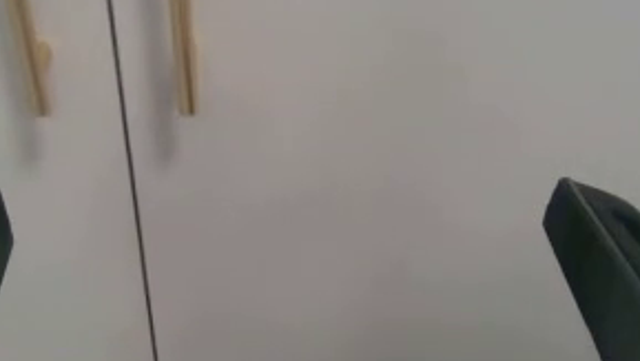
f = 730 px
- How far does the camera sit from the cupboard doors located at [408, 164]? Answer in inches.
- 17.8 in.
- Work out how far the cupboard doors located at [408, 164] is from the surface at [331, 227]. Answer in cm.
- Straight line: 6.4 cm.
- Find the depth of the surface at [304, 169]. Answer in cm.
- Somewhere near 44.6 cm.
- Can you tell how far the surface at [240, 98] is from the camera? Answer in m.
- It's about 0.415 m away.
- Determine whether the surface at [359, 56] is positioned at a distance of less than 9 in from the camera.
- no
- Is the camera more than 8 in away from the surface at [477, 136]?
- yes
